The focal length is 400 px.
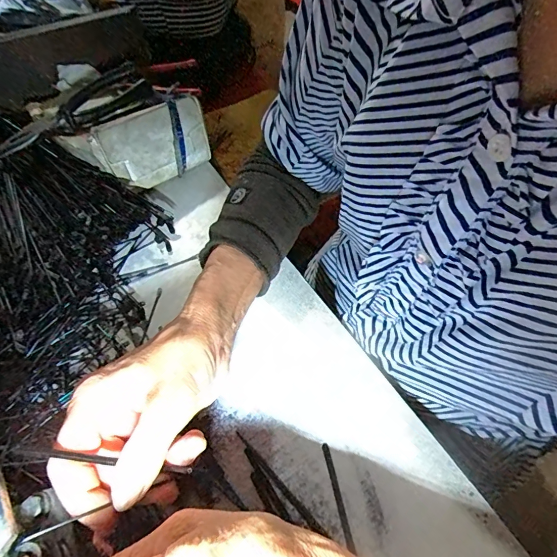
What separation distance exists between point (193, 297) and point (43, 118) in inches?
13.13

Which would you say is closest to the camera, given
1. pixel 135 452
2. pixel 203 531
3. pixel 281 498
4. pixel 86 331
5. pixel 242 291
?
pixel 203 531

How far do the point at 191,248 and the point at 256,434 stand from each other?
192 millimetres

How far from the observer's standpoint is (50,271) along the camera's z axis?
0.35 m

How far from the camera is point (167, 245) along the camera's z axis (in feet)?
1.29

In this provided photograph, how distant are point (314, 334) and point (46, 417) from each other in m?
0.20

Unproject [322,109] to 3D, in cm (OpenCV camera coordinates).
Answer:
(3.2, -12.3, 28.6)

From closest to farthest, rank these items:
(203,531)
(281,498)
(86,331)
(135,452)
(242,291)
(203,531)
(135,452)
(281,498)
(242,291)
(86,331)

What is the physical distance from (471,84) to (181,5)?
0.92m

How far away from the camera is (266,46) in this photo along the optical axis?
5.117ft

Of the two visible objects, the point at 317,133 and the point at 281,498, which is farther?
the point at 317,133

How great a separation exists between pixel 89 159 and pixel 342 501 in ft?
1.24

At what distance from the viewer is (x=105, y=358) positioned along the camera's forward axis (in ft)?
1.05

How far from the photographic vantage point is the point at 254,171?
34.7 cm

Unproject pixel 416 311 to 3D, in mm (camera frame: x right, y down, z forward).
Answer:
(85, 20, 243)

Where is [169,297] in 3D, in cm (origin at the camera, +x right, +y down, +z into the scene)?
(-9.7, 1.7, 35.7)

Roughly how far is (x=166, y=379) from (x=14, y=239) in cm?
25.4

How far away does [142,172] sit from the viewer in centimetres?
43.1

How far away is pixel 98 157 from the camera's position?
15.71 inches

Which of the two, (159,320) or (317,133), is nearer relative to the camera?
(317,133)

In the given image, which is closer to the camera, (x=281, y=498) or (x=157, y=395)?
(x=157, y=395)

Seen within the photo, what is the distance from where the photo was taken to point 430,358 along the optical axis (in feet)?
0.82

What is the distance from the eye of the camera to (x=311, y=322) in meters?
0.34
